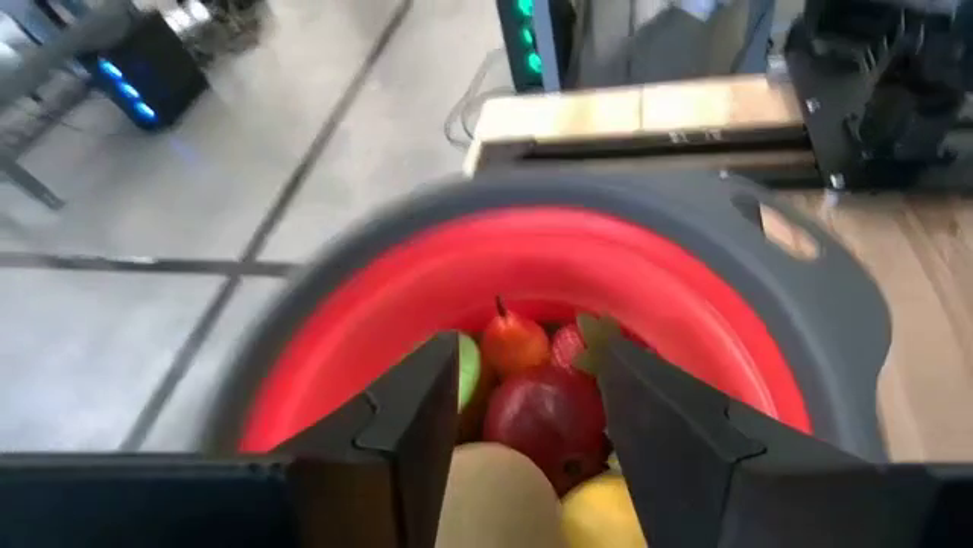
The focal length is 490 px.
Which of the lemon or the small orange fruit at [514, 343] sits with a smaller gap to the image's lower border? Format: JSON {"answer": "the lemon"}
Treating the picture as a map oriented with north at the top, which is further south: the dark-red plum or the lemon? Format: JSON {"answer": "the lemon"}
